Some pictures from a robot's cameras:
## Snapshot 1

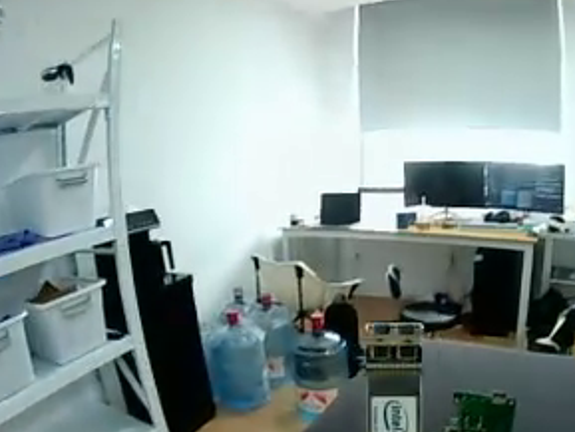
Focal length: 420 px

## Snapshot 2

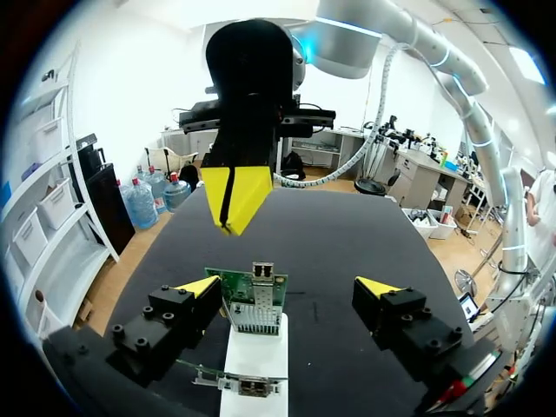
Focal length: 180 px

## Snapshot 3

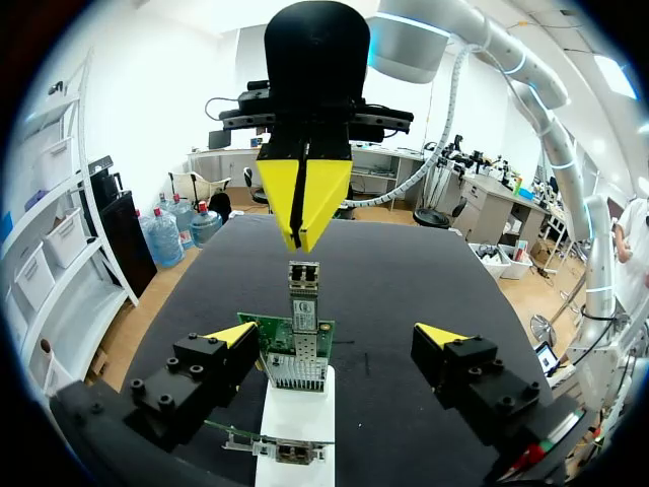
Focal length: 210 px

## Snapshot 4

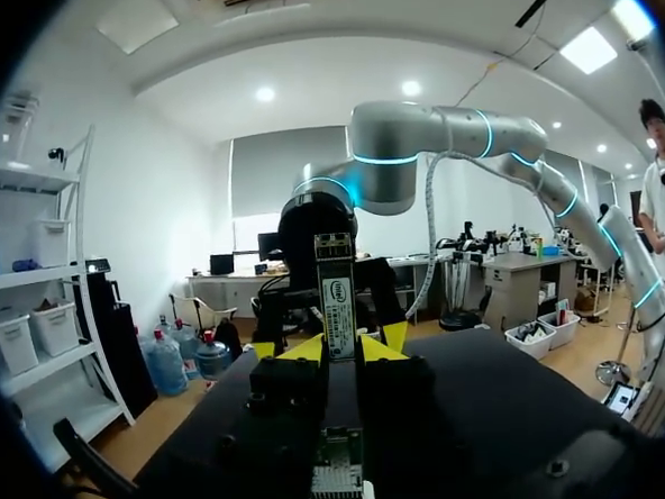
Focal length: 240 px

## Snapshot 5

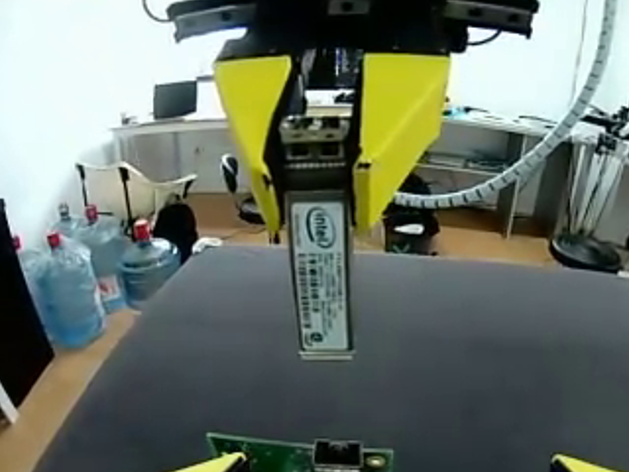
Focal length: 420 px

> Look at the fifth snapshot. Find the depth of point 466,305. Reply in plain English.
The camera is 0.46 m from point 466,305.
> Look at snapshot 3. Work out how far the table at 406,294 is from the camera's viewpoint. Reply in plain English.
I'd say 0.36 m.
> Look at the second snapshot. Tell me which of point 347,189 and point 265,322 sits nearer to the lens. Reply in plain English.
Pretty sure it's point 265,322.
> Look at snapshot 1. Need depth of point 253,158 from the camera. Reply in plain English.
2.83 m or so.
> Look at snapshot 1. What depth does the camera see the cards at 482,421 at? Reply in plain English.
0.33 m, roughly.
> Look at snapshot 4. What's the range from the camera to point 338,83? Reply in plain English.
1.87 m from the camera.
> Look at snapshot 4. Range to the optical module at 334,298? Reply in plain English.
Roughly 0.10 m from the viewpoint.
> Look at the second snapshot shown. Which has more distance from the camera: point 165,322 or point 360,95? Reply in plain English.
Farther: point 360,95
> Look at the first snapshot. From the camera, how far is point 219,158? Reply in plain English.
It's about 2.58 m away.
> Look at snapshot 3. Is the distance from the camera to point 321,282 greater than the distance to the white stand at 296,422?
yes
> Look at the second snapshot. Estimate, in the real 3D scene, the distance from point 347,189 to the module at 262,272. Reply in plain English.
2.48 m
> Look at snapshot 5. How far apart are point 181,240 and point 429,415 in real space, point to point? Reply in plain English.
Around 1.85 m, point to point.
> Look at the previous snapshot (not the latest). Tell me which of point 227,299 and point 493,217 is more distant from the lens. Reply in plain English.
That's point 227,299.
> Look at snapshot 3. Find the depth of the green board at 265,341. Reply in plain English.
Maybe 0.14 m.
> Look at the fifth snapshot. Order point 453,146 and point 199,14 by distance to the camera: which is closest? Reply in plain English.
Point 199,14 is nearer.
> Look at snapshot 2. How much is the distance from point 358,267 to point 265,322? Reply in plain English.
Estimated: 0.23 m.
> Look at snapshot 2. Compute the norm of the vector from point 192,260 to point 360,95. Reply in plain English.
roughly 3.07 m
